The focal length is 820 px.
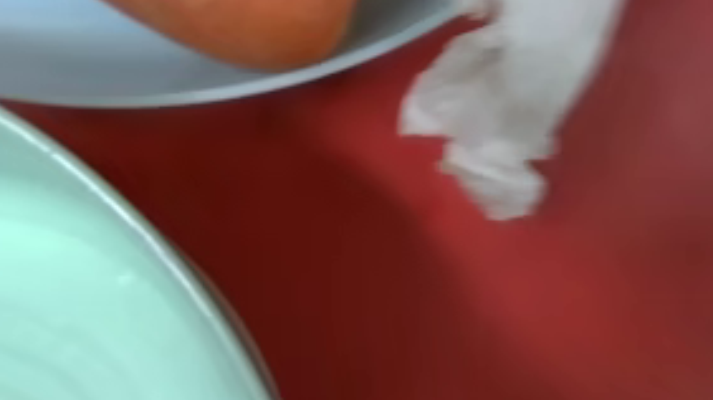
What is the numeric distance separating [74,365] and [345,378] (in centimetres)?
4.7

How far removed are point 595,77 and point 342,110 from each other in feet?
0.145

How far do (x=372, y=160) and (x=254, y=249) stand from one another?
2.5 centimetres

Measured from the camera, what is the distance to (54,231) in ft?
0.391

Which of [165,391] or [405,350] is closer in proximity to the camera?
[165,391]

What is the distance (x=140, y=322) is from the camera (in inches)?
4.77

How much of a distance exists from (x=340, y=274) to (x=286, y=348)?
16 mm

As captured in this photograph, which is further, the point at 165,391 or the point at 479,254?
the point at 479,254

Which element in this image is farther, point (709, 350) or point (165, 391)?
point (709, 350)

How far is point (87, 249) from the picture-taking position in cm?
12.0

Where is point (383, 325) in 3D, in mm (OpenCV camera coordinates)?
(5, 22, 143)

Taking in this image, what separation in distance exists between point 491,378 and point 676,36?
2.65 inches

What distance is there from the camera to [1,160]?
4.35 inches

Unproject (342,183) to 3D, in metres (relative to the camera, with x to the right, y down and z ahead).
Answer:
(-0.003, -0.002, 0.140)

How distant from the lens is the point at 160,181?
0.443 ft

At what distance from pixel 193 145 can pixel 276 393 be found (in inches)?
1.74

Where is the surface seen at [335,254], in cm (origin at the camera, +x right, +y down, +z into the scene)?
(-0.4, 1.0, 14.1)

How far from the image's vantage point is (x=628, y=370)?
152 mm

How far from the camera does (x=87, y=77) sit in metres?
0.116

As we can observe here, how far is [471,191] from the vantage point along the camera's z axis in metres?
0.137

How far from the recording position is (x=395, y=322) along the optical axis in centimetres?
14.4
